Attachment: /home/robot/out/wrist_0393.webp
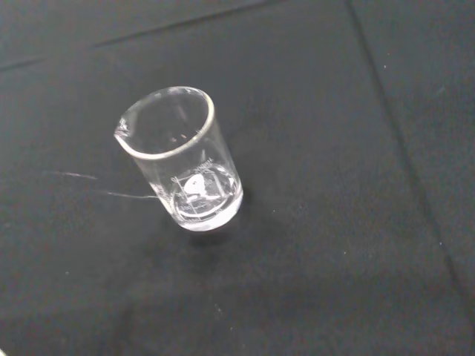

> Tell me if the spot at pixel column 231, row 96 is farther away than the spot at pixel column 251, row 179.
yes
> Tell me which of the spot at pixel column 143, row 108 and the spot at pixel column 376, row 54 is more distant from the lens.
Of the spot at pixel column 143, row 108 and the spot at pixel column 376, row 54, the one sitting further away is the spot at pixel column 376, row 54.
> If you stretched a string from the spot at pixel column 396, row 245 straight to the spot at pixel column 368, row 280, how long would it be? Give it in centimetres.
Going straight from the spot at pixel column 396, row 245 to the spot at pixel column 368, row 280 covers 3 centimetres.
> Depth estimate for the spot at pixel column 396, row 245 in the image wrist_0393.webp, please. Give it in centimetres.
Looking through the camera, the spot at pixel column 396, row 245 in the image wrist_0393.webp is about 32 centimetres away.
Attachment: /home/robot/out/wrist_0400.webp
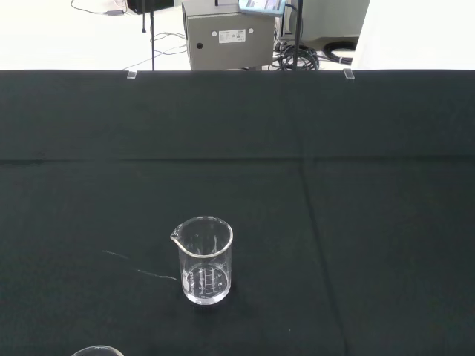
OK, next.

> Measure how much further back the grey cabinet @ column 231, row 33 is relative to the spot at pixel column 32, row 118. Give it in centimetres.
The distance from the camera to the grey cabinet @ column 231, row 33 minus the distance to the spot at pixel column 32, row 118 comes out to 132 centimetres.
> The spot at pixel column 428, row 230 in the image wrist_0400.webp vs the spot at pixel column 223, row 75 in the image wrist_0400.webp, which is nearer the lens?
Of the spot at pixel column 428, row 230 in the image wrist_0400.webp and the spot at pixel column 223, row 75 in the image wrist_0400.webp, nearest the camera position is the spot at pixel column 428, row 230 in the image wrist_0400.webp.
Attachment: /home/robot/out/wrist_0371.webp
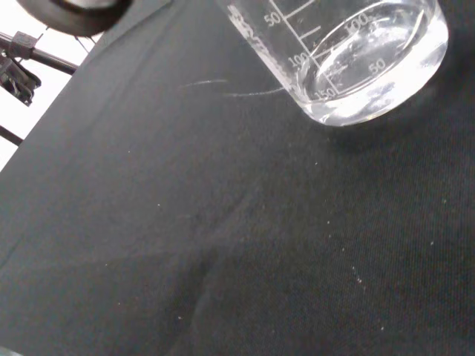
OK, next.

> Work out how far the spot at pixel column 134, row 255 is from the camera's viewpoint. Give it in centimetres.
The spot at pixel column 134, row 255 appears at a camera distance of 23 centimetres.
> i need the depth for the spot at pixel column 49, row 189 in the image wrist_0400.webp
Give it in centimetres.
The spot at pixel column 49, row 189 in the image wrist_0400.webp sits 73 centimetres from the camera.
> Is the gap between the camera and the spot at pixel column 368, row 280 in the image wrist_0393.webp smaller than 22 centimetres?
no
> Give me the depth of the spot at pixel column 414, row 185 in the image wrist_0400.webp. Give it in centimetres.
Looking through the camera, the spot at pixel column 414, row 185 in the image wrist_0400.webp is about 76 centimetres away.
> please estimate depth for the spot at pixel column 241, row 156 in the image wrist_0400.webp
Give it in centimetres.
The spot at pixel column 241, row 156 in the image wrist_0400.webp has a depth from the camera of 81 centimetres.
